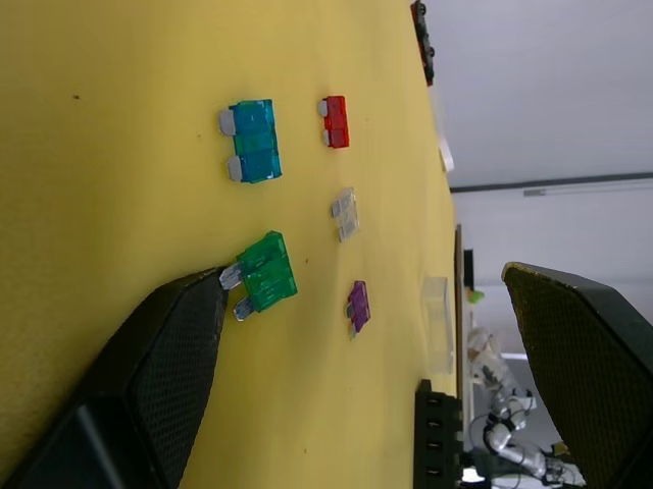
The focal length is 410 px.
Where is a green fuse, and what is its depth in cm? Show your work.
Position in the image: (261, 267)
Edge pixels: (247, 249), (272, 305)
Size in the image = √((272 − 247)² + (305 − 249)²) = 61 px
True size ≈ 1.5 cm
Depth = focal length × true size / size in the image = 410 × 1.5 / 61 = 10.1 cm
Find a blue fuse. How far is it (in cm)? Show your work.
Position in the image: (248, 121)
Edge pixels: (243, 101), (254, 182)
Size in the image = √((254 − 243)² + (182 − 101)²) = 82 px
True size ≈ 1.9 cm
Depth = focal length × true size / size in the image = 410 × 1.9 / 82 = 9.5 cm
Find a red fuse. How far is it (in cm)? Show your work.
Position in the image: (332, 107)
Edge pixels: (331, 96), (336, 147)
Size in the image = √((336 − 331)² + (147 − 96)²) = 51 px
True size ≈ 1.9 cm
Depth = focal length × true size / size in the image = 410 × 1.9 / 51 = 15.3 cm
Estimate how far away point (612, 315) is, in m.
0.064
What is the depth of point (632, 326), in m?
0.061
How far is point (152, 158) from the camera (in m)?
0.074
